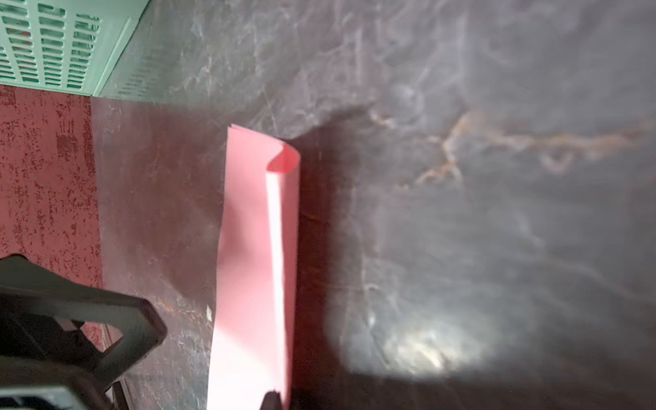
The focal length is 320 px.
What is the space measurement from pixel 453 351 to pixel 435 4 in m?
0.057

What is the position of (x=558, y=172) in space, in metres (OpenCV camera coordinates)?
(0.031, -0.004, 0.050)

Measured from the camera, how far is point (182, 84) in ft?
0.505

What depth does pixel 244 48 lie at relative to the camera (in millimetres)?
109

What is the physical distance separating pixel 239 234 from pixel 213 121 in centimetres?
4.7

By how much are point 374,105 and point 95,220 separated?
0.672 metres

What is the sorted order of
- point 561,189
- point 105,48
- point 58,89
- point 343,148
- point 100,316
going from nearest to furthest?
point 561,189 → point 343,148 → point 100,316 → point 105,48 → point 58,89

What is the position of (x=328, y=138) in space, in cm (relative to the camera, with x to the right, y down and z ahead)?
(-0.1, -1.5, 8.2)

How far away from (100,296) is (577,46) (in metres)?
0.130

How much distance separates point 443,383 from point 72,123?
684mm

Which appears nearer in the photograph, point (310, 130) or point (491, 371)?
point (491, 371)

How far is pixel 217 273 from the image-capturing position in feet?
0.433

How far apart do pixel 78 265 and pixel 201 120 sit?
604 mm

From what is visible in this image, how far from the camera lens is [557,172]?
0.163 ft

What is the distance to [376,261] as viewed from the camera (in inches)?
2.85

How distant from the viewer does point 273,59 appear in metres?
0.097

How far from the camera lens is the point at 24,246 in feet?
1.594

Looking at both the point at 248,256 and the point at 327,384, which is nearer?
the point at 327,384

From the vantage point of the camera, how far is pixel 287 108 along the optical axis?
0.093 m

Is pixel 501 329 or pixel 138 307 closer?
pixel 501 329

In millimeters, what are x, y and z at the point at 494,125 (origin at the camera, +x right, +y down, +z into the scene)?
(25, -11, 55)

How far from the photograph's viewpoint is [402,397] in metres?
0.069

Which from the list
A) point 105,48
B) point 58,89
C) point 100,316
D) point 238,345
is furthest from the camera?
point 58,89
